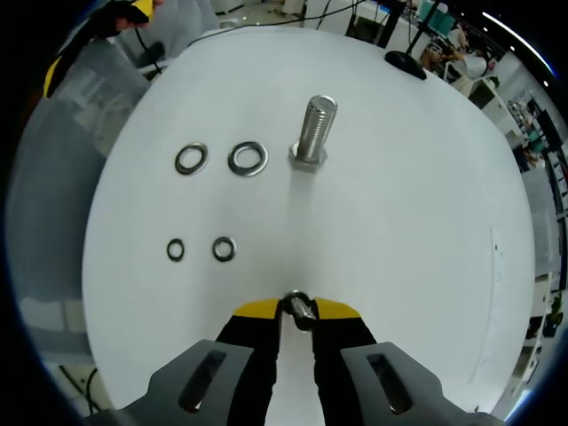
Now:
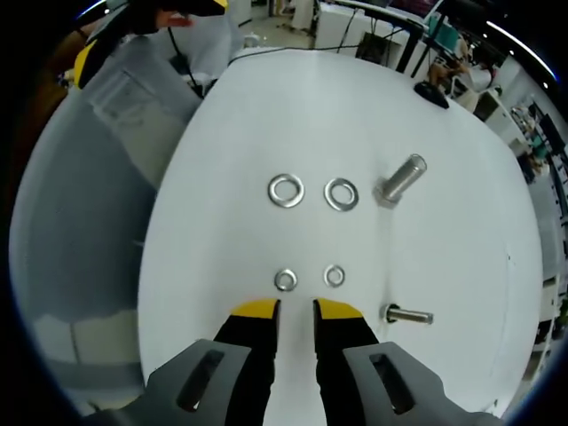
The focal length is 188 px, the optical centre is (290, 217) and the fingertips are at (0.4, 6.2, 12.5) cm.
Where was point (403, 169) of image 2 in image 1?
[307, 114]
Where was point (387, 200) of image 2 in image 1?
[306, 161]
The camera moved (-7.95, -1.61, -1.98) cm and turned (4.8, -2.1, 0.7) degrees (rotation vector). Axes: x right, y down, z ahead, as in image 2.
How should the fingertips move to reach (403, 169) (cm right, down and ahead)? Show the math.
Match in image 1: (307, 114)
Lens distortion: too large to triangulate
Depth ≈ 13.7 cm
Right of the camera ≈ 9.7 cm
Down from the camera ≈ -4.1 cm
Offset = (right, down, depth) - fingertips = (9.7, -4.1, 13.7) - (0.4, 6.2, 12.5) = (9.3, -10.3, 1.2) cm
If I closed now, would that point be between the fingertips? no
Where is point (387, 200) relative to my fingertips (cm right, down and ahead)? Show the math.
Match in image 1: (306, 161)
Lens distortion: too large to triangulate
Depth ≈ 17.3 cm
Right of the camera ≈ 9.9 cm
Down from the camera ≈ -1.7 cm
Offset = (right, down, depth) - fingertips = (9.9, -1.7, 17.3) - (0.4, 6.2, 12.5) = (9.5, -7.9, 4.8) cm
If I closed now, would that point be between the fingertips? no
